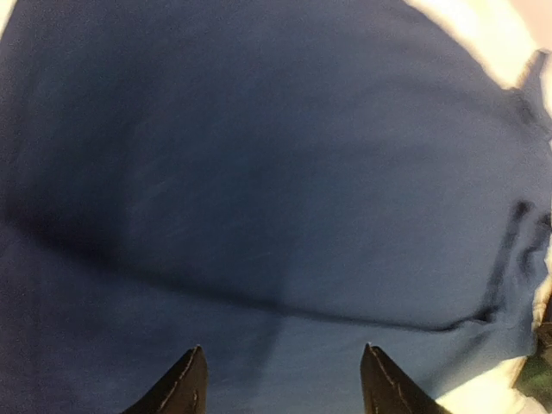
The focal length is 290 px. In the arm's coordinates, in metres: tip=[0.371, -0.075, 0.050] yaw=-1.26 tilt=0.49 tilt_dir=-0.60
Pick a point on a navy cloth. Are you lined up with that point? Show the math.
Navy cloth: at (280, 185)
Where the gripper would land: (248, 313)
Offset right in the picture ≈ 0.017 m
Offset up in the picture ≈ 0.060 m
Picture right, in the arm's axes = (cos(yaw), sin(yaw)) = (cos(-1.26), sin(-1.26)) = (0.306, -0.952)
Picture up, in the arm's axes = (-sin(yaw), cos(yaw)) = (0.952, 0.306)
Move = offset right × picture right + offset up × picture up = 0.017 × (0.306, -0.952) + 0.060 × (0.952, 0.306) = (0.062, 0.002) m
Target = tip + move = (0.371, -0.075) + (0.062, 0.002) = (0.433, -0.073) m
Distance to move = √(0.062² + 0.002²) = 0.062 m
Lined up (within 0.02 m)? 0.062 ≥ 0.02, so no
